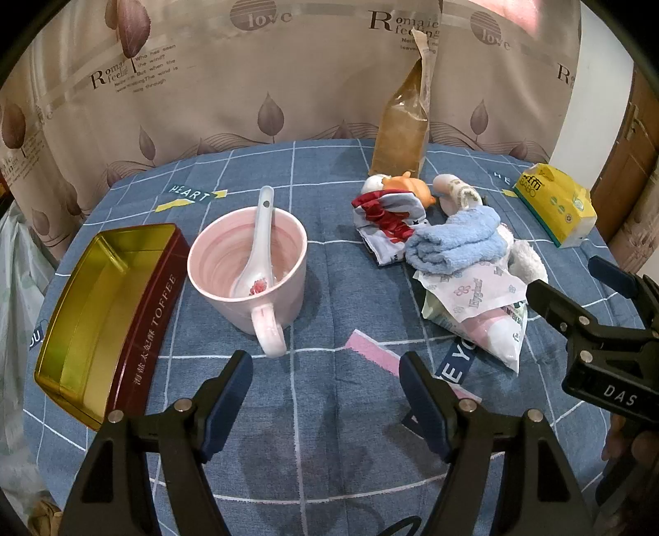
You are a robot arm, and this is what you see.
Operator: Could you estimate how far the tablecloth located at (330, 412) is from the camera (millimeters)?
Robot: roughly 178 mm
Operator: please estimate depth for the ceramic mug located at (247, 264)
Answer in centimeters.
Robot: roughly 22.3 cm
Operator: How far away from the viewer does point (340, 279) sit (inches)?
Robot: roughly 10.0 in
